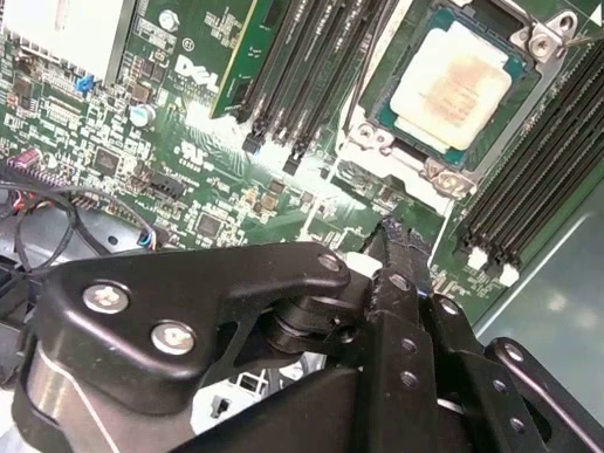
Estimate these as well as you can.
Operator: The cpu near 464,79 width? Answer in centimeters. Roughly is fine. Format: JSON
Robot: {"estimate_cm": 4}
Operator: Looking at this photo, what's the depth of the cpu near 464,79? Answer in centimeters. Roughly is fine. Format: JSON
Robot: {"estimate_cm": 20}
